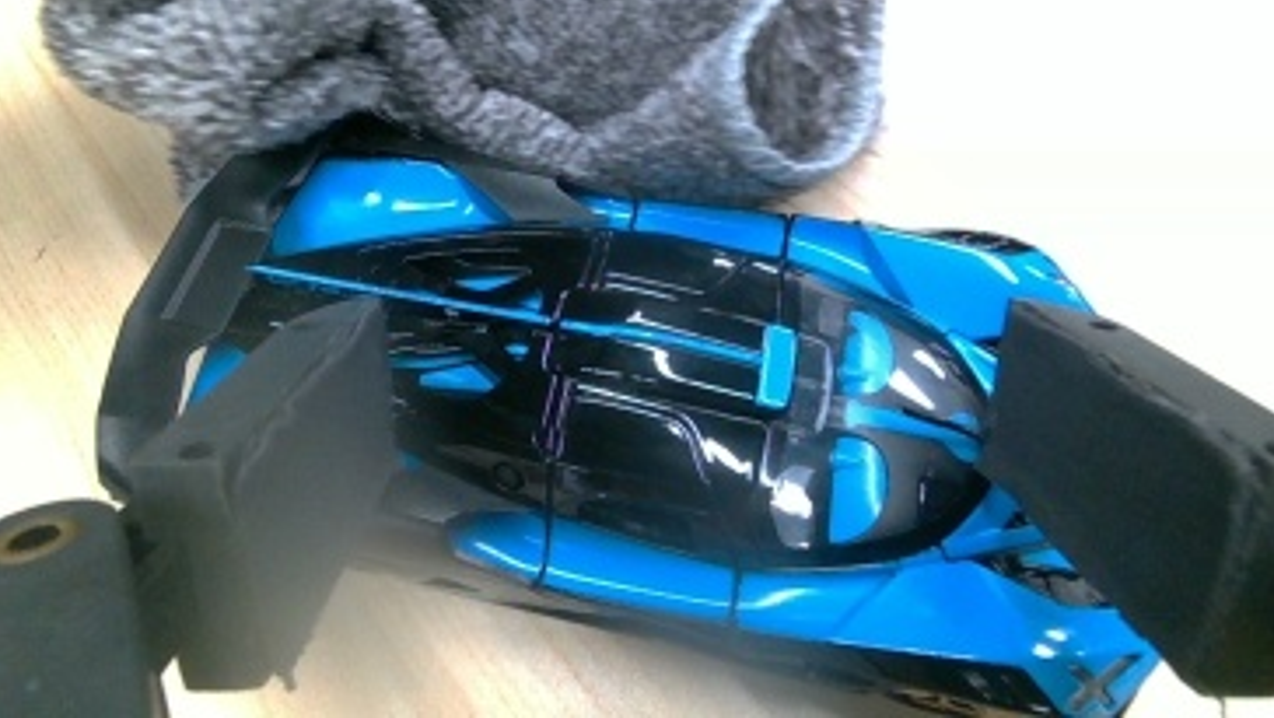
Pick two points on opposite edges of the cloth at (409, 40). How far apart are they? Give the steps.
Actual size ~ 12.7 cm
Edges: (47, 40), (880, 40)
Apparent size = 880 - 47 = 833 px
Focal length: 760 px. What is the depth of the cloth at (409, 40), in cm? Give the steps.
Depth = focal length * actual size / apparent size = 760 * 12.7 / 833 = 11.6 cm
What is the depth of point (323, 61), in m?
0.117
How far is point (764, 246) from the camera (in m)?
0.112
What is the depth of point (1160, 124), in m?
0.156
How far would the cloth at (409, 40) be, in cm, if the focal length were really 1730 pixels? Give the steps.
Depth = focal length * actual size / apparent size = 1730 * 12.7 / 833 = 26.4 cm
